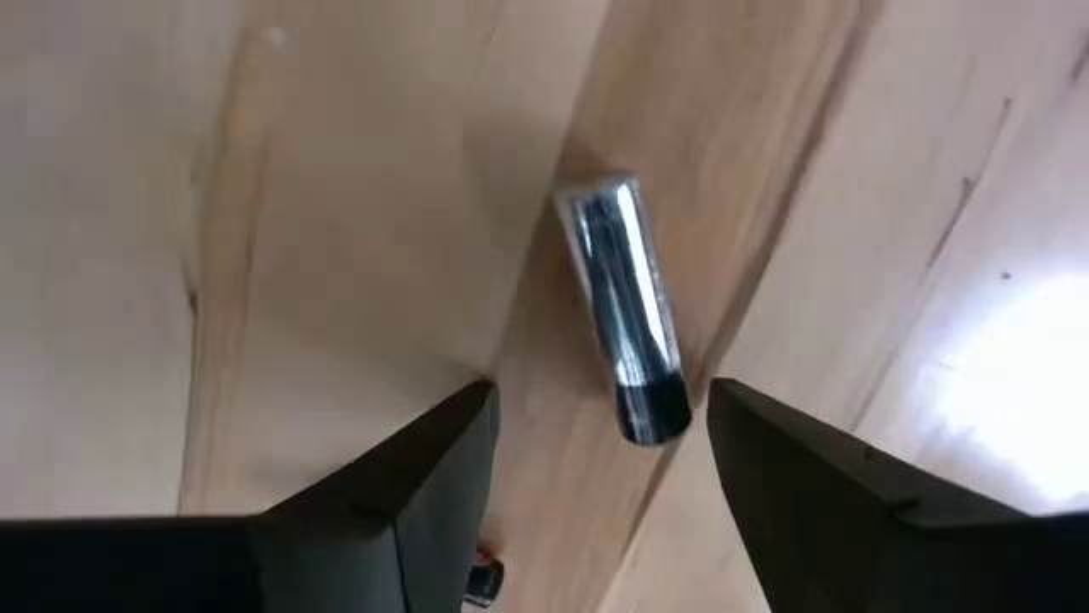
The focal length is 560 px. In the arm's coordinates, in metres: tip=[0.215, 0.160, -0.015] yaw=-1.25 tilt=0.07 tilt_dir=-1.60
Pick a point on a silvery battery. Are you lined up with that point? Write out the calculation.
Silvery battery: at (623, 332)
Where the gripper would land: (608, 402)
Offset right in the image ≈ 0.000 m
Offset up in the image ≈ 0.020 m
Image right, in the arm's axes = (cos(yaw), sin(yaw)) = (cos(-1.25), sin(-1.25)) = (0.315, -0.949)
Image up, in the arm's axes = (-sin(yaw), cos(yaw)) = (0.949, 0.315)
Move = offset right · image right + offset up · image up = 0.000 · (0.315, -0.949) + 0.020 · (0.949, 0.315) = (0.019, 0.006) m
New position = tip + move = (0.215, 0.160) + (0.019, 0.006) = (0.234, 0.166) m
Length of the move = √(0.019² + 0.006²) = 0.01992 m
Lined up (within 0.02 m)? 0.01992 < 0.02, so yes
